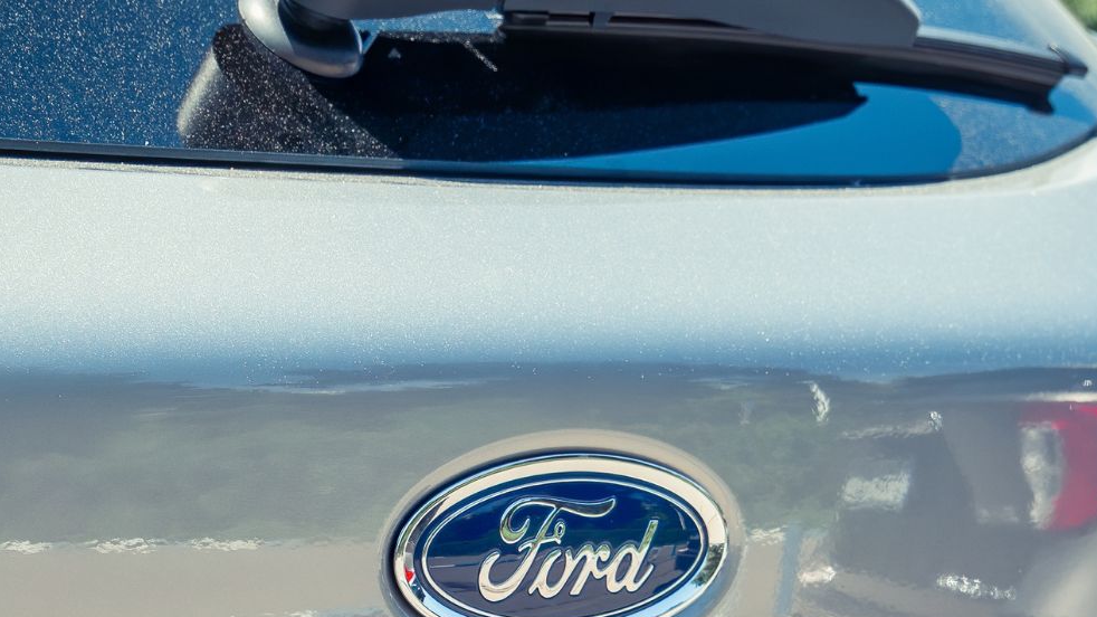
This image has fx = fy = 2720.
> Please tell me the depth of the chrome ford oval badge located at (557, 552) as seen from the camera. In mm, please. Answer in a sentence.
Along the camera's viewing axis, the chrome ford oval badge located at (557, 552) is 1025 millimetres out.
